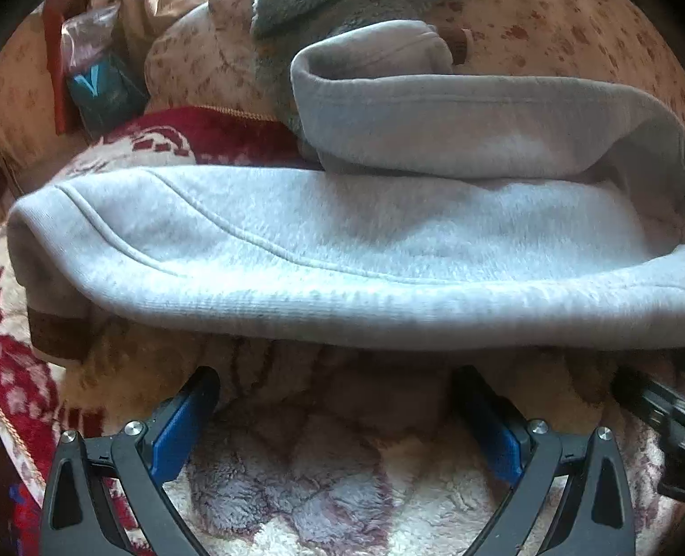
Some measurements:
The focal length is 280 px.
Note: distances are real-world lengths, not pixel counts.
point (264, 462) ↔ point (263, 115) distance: 15.5 inches
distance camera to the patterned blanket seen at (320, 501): 2.8 inches
